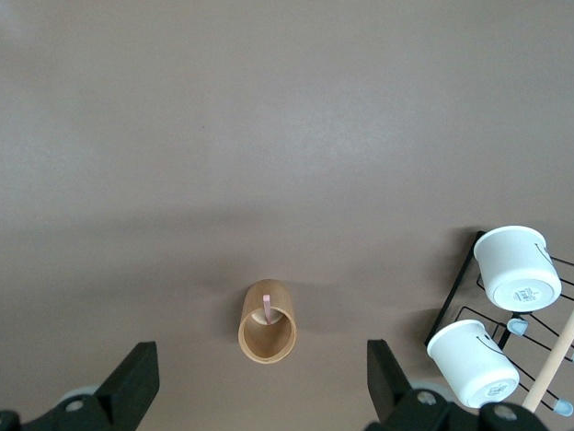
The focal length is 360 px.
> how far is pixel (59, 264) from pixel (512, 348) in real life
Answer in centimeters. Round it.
~80 centimeters
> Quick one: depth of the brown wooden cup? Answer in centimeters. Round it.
Close to 59 centimeters.
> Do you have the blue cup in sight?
No
